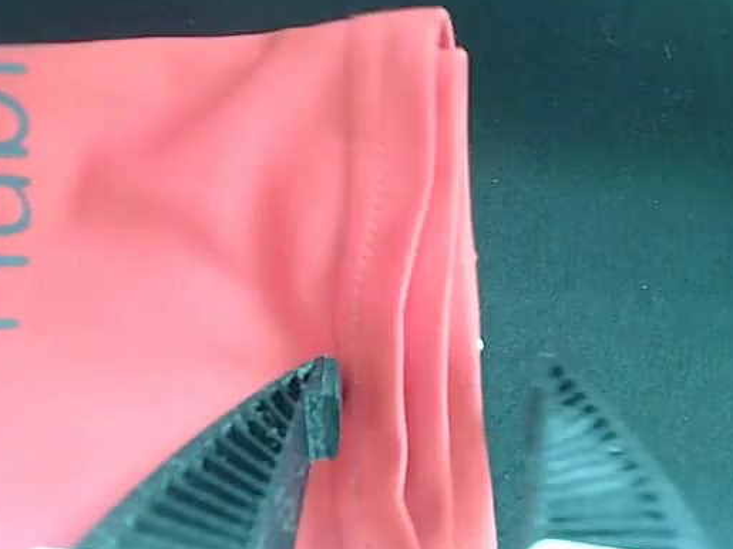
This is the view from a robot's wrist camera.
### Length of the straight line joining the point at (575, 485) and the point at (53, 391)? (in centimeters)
13.5 centimeters

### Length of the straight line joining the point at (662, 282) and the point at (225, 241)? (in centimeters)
17.7 centimeters

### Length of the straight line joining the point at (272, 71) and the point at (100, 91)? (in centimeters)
5.0 centimeters

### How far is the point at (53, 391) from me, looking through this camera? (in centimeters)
16.9 centimeters

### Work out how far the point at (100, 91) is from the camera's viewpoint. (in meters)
0.186 meters

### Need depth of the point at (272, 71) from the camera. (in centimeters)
19.6 centimeters

